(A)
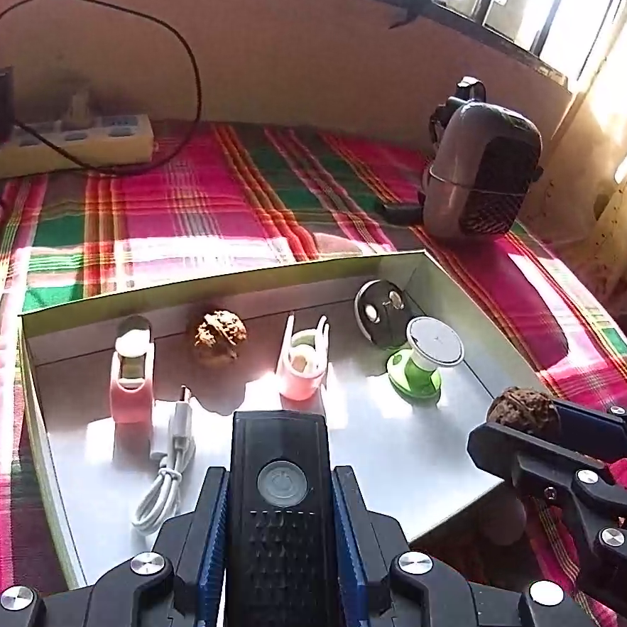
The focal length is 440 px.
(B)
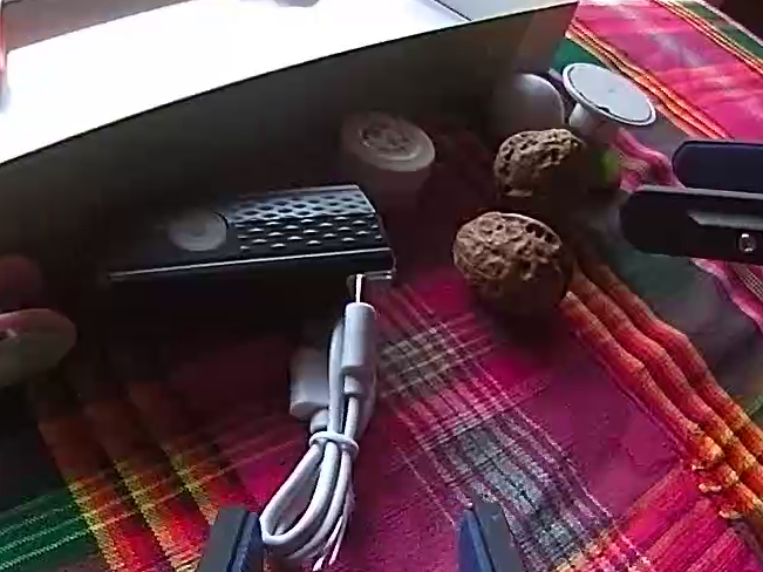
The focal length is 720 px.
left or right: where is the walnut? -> right
